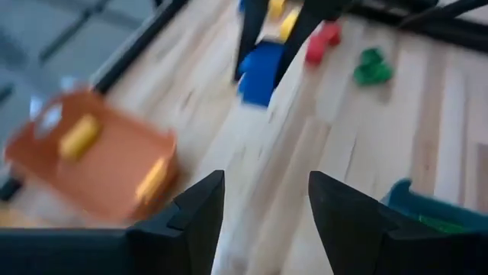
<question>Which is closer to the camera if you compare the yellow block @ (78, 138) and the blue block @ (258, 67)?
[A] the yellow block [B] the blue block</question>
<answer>B</answer>
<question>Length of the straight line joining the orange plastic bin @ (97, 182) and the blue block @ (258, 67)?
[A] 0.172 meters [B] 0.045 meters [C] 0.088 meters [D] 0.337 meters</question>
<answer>D</answer>
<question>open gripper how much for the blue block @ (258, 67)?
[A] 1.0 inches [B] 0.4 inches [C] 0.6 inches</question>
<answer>A</answer>
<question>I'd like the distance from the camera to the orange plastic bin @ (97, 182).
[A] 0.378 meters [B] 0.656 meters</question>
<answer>A</answer>
